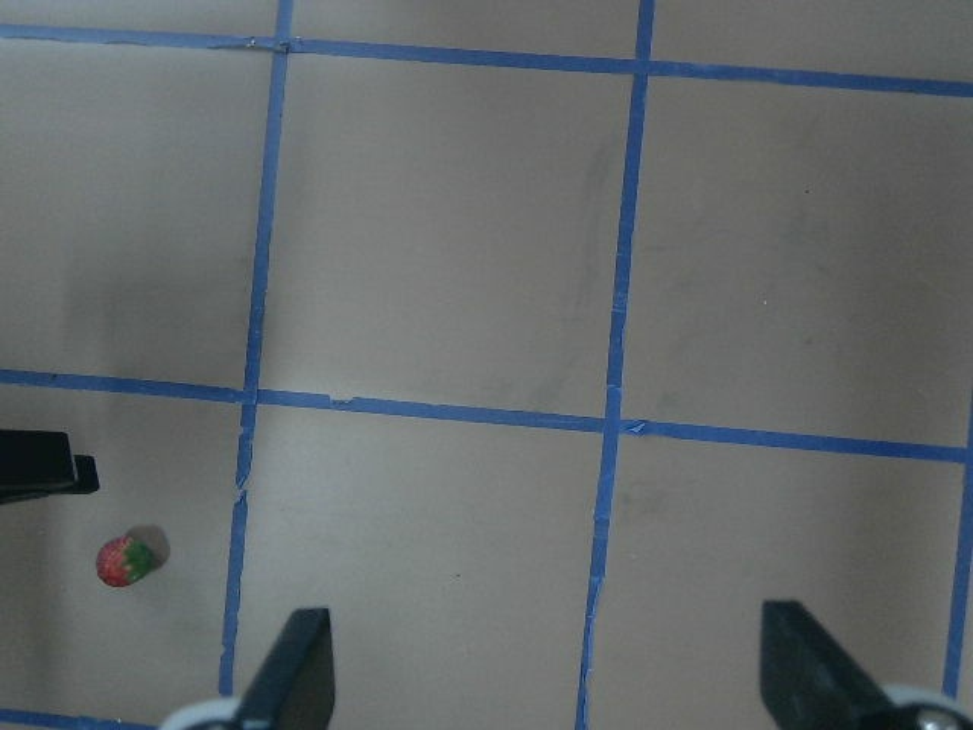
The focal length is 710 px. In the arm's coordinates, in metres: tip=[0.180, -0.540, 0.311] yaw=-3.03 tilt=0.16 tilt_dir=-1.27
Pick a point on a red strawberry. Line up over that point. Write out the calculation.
Red strawberry: at (126, 561)
Going straight down, the gripper lands at: (528, 479)
Error right in the picture ≈ -0.261 m
Error up in the picture ≈ -0.045 m
Picture right, in the arm's axes = (cos(yaw), sin(yaw)) = (cos(-3.03), sin(-3.03)) = (-0.994, -0.111)
Picture up, in the arm's axes = (-sin(yaw), cos(yaw)) = (0.111, -0.994)
Move = error right · picture right + error up · picture up = -0.261 · (-0.994, -0.111) + (-0.045) · (0.111, -0.994) = (0.254, 0.074) m
New position = tip + move = (0.180, -0.540) + (0.254, 0.074) = (0.434, -0.466) m
Distance to move = √(0.254² + 0.074²) = 0.265 m
Lined up already (within 0.02 m)? 0.265 ≥ 0.02, so no
